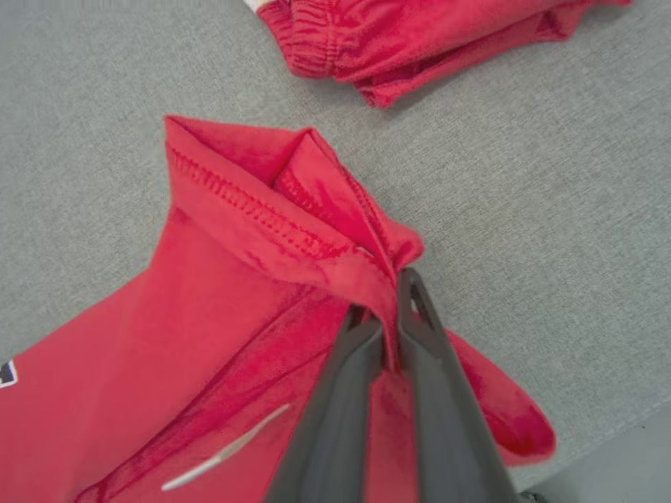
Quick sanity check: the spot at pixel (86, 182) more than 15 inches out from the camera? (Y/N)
N

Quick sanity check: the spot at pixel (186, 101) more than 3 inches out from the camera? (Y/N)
Y

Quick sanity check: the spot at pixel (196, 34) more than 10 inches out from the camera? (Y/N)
N

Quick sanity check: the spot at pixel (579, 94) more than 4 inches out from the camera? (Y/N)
Y

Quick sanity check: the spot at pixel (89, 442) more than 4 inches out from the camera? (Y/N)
Y

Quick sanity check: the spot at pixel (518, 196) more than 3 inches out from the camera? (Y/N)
Y

